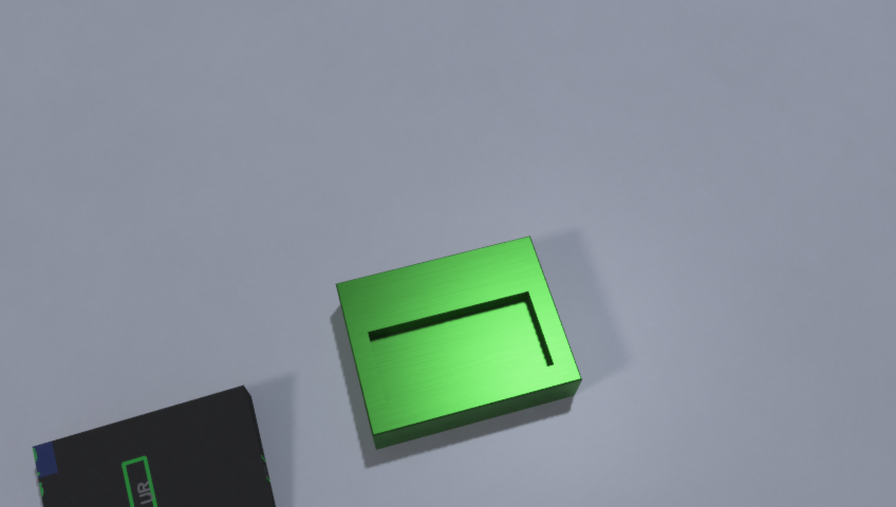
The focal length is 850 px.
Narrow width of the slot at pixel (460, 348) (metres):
0.026 metres
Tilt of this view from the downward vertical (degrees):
26 deg
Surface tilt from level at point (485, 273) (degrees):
0 deg
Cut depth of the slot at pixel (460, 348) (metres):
0.006 metres
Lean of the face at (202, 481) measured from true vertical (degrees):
78 deg
